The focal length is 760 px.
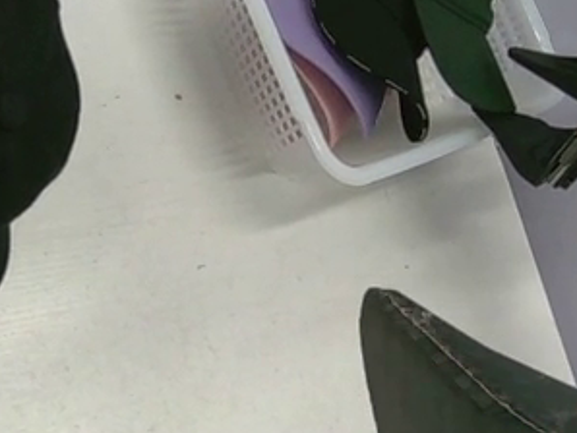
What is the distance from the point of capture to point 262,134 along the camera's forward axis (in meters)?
0.633

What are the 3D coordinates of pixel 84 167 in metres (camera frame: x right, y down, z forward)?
(-0.152, -0.037, 0.551)

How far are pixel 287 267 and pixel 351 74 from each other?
0.168 metres

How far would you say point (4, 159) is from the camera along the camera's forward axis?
0.980 ft

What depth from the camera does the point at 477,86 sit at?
25.00 inches

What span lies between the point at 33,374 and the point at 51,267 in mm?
74

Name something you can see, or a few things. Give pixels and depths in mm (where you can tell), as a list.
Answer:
- black hat (364, 22): 591 mm
- lavender hat (310, 37): 575 mm
- white mesh basket (256, 78)

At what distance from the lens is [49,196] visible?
20.75 inches

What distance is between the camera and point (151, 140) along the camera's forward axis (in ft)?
1.946

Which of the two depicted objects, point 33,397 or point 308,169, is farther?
point 308,169

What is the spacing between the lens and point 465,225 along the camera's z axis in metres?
0.799

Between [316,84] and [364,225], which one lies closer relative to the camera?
[316,84]

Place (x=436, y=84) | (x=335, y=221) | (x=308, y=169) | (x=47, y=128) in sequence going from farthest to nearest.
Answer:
(x=436, y=84)
(x=335, y=221)
(x=308, y=169)
(x=47, y=128)

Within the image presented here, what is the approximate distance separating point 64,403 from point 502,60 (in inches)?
21.50

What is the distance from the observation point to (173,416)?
1.779ft

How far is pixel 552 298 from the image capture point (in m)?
0.903

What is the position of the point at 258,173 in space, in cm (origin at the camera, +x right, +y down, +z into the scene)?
(-2.7, -3.7, 65.2)

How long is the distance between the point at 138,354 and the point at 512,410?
47.5cm
